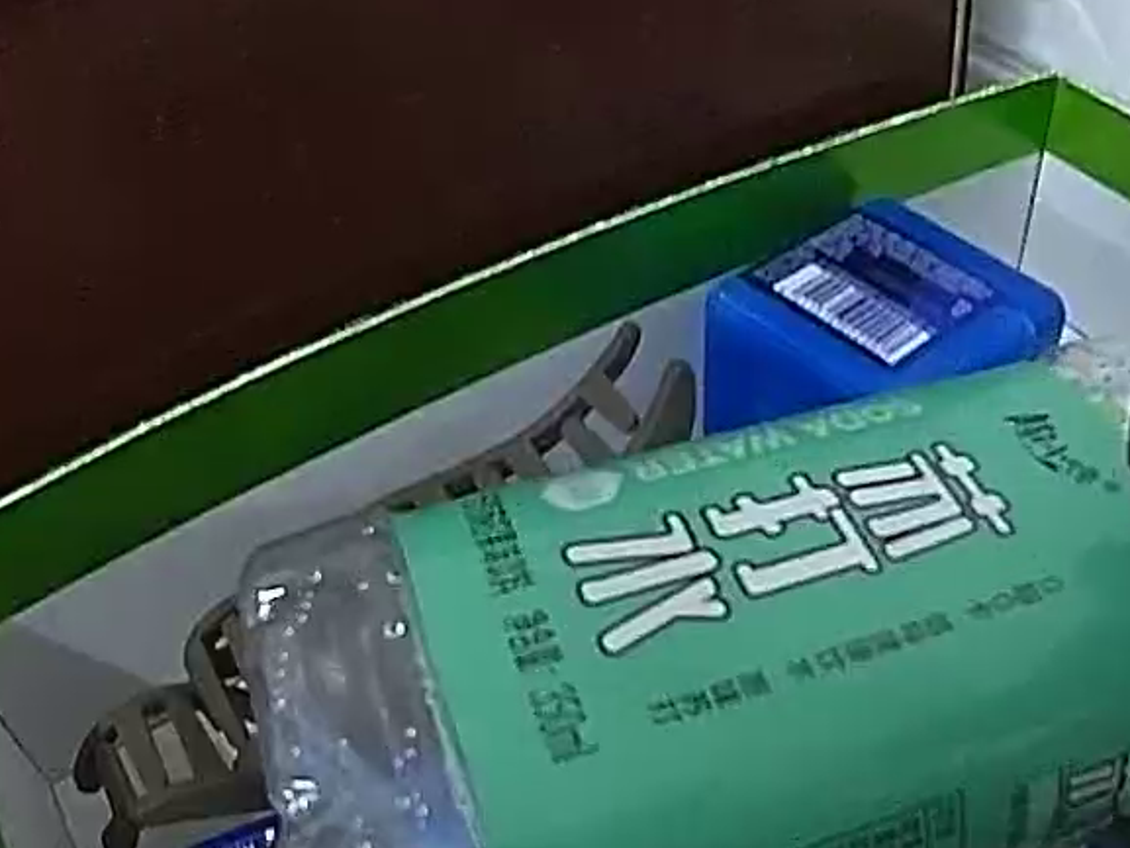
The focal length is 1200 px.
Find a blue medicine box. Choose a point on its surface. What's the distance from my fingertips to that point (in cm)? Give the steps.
Where the fingertips would meet: at (742, 833), depth ≈ 13.1 cm
Blue medicine box: at (884, 298), depth ≈ 22.0 cm
Forward = object depth - fingertip depth = 22.0 - 13.1 = 8.9 cm
Right of the fingertips ≈ 2.6 cm
Down from the fingertips ≈ -7.6 cm
Total distance = √(forward² + right² + down²) = √(8.9² + 2.6² + (-7.6)²) = 12.0 cm
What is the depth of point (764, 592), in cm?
10.3
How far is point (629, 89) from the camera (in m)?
0.207
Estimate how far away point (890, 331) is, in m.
0.214
